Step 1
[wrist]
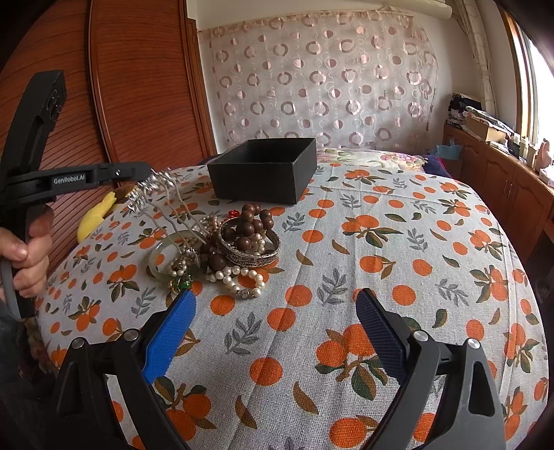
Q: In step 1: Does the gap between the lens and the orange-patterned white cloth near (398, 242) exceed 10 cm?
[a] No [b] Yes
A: b
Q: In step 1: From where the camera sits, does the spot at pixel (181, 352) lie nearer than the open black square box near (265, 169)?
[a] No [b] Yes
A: b
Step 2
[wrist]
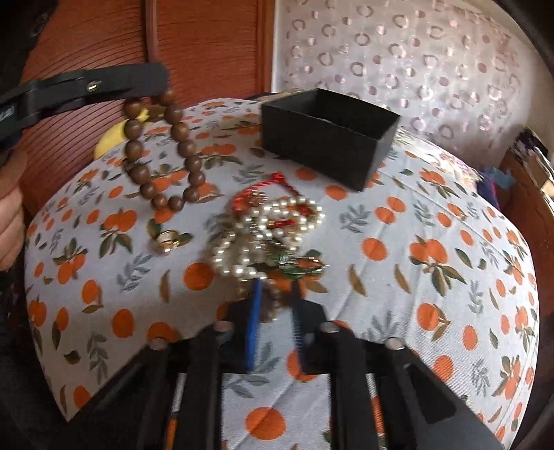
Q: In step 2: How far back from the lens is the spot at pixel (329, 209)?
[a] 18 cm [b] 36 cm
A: a
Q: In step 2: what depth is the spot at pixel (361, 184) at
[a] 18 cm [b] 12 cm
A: a
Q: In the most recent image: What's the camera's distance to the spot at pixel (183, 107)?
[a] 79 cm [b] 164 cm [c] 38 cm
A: a
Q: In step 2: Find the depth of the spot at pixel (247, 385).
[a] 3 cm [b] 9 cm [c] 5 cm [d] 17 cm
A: b
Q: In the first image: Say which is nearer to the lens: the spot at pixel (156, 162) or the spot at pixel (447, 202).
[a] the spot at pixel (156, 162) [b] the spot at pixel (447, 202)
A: b
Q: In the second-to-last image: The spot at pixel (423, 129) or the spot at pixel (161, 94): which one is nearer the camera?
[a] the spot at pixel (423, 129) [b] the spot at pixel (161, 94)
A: b
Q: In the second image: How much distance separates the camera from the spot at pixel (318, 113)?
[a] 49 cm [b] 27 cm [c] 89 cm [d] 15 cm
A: b
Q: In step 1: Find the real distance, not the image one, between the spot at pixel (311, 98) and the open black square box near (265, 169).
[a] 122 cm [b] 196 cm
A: b
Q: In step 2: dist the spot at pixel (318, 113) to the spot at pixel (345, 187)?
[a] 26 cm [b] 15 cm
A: b
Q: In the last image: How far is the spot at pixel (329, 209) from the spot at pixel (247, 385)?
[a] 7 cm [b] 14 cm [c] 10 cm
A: b
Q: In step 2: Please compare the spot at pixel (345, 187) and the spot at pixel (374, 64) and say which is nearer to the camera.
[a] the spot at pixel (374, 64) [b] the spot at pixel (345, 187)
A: b
